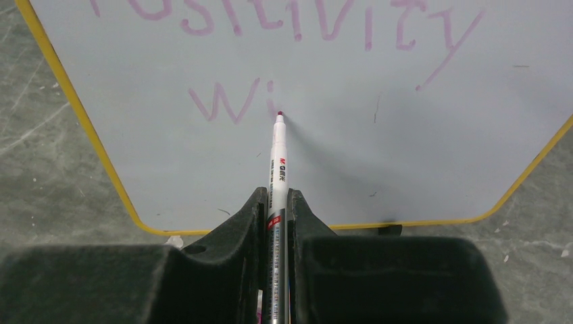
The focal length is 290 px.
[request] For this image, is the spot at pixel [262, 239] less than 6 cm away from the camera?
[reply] No.
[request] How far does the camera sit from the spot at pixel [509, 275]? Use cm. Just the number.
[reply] 32
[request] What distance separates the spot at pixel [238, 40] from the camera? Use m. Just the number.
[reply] 0.16
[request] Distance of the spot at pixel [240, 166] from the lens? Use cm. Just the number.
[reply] 22
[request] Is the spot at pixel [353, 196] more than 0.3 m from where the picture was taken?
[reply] No.
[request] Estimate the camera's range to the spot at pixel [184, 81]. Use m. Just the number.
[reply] 0.17
